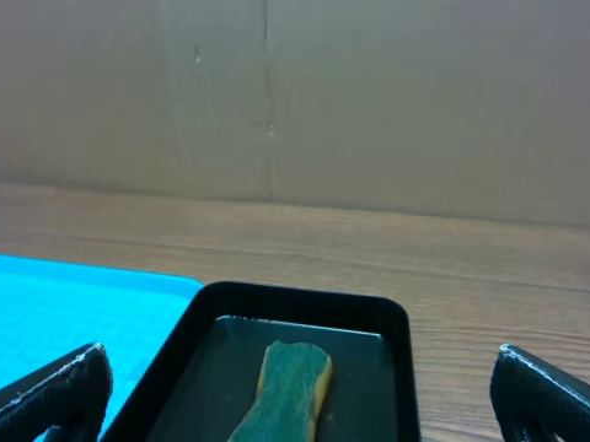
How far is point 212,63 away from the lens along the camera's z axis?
0.574 m

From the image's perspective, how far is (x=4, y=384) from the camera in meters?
0.310

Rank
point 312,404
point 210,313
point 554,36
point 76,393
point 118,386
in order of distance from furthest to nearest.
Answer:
1. point 554,36
2. point 210,313
3. point 118,386
4. point 312,404
5. point 76,393

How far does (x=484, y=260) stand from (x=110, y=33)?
0.608 m

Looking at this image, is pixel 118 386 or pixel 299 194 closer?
pixel 118 386

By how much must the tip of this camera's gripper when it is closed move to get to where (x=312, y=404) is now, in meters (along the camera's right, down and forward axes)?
(0.011, 0.087, 0.168)

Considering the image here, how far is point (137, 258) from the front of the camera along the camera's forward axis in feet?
1.619

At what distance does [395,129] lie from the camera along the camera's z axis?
56.8cm

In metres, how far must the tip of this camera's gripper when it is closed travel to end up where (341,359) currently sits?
0.257

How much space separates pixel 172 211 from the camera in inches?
24.46

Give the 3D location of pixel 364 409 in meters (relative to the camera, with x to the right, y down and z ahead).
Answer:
(0.051, 0.139, 0.292)

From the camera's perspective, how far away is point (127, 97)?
2.043ft

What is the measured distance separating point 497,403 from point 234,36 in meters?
0.564

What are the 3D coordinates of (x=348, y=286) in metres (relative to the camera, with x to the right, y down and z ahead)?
(0.059, 0.072, 0.439)

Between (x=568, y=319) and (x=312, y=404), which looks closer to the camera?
(x=312, y=404)

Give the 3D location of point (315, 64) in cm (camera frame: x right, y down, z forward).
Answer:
(2.8, -21.7, 54.9)

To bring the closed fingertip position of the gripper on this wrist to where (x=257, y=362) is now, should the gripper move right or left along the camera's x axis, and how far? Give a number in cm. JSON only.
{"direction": "left", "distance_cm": 3.2}

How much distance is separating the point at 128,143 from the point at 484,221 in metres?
0.577

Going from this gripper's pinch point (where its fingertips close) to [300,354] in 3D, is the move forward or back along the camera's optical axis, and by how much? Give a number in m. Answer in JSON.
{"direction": "forward", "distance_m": 0.208}

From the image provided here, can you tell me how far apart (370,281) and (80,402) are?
38.9 centimetres

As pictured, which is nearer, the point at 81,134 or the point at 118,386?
the point at 118,386

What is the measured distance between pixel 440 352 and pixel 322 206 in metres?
0.332

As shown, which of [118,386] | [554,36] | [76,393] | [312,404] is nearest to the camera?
[76,393]

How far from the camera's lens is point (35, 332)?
368 mm

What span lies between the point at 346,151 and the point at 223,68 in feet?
0.708

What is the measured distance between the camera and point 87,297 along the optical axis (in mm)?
415

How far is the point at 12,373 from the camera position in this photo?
32.2 cm
